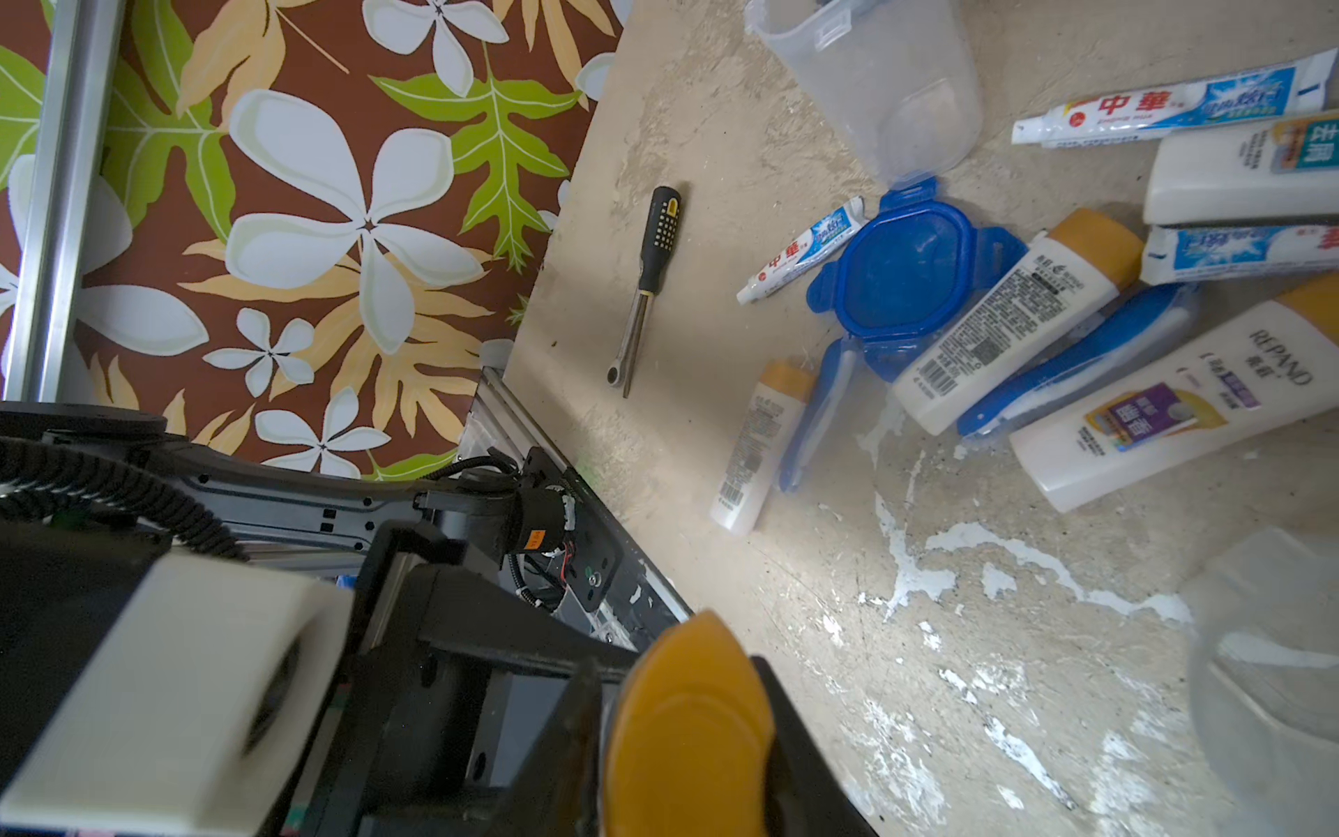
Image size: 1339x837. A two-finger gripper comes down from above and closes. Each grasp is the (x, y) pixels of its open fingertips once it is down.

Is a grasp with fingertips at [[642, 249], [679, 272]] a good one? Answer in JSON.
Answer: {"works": true}

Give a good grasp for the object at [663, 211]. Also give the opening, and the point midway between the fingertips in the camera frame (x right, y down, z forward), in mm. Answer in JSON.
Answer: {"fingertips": [[631, 278], [670, 295]], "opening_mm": 67, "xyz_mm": [-15, -120, 466]}

